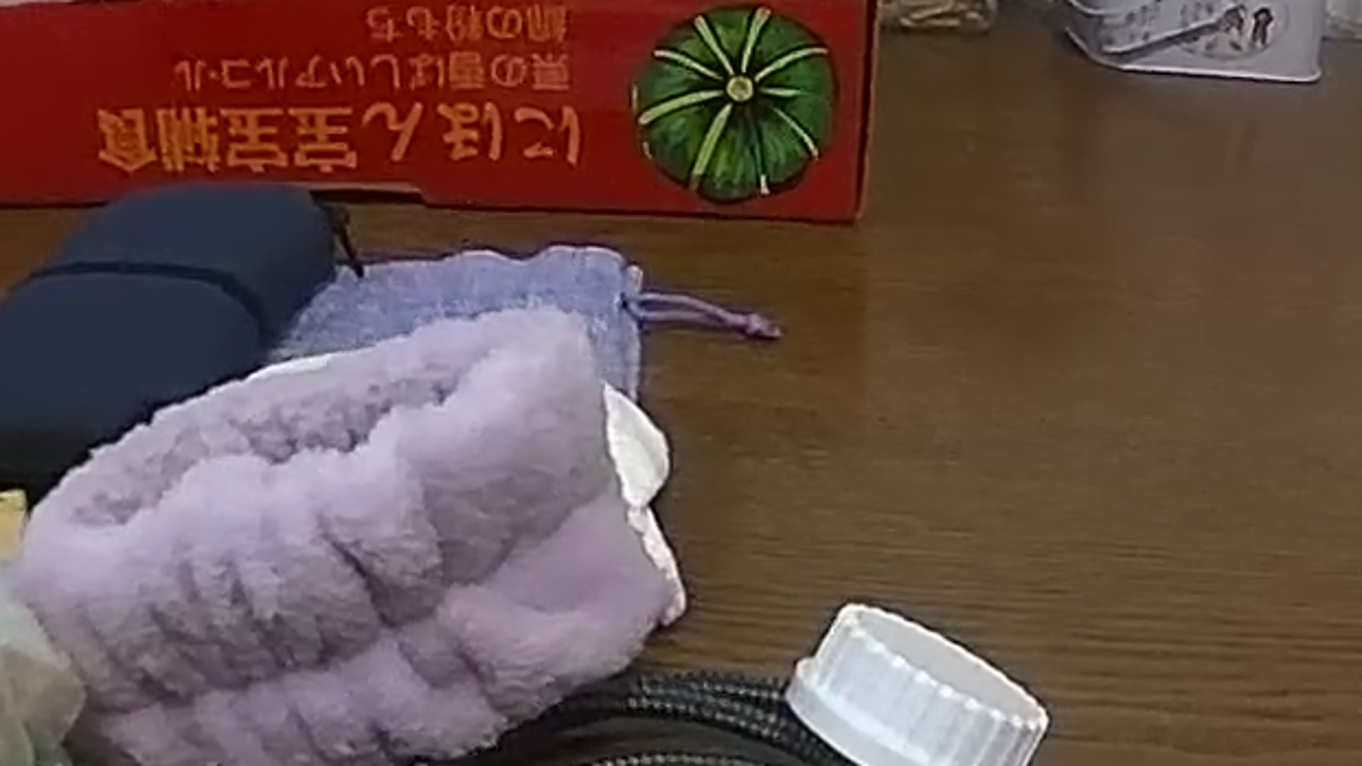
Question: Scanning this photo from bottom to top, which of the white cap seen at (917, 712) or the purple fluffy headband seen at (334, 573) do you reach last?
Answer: the purple fluffy headband

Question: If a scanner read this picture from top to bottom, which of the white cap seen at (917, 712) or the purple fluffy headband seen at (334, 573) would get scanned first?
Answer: the purple fluffy headband

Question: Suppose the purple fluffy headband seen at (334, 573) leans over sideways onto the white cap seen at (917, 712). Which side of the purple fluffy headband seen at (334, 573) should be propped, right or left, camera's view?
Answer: right

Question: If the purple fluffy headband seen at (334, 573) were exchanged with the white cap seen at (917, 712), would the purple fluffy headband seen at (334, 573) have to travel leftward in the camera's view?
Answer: no

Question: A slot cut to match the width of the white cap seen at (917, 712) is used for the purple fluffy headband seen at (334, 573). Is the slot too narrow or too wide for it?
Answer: too narrow

